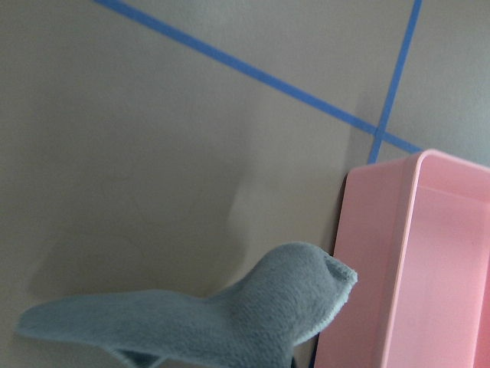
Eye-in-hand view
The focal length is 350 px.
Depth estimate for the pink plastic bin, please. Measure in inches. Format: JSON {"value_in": 15.7}
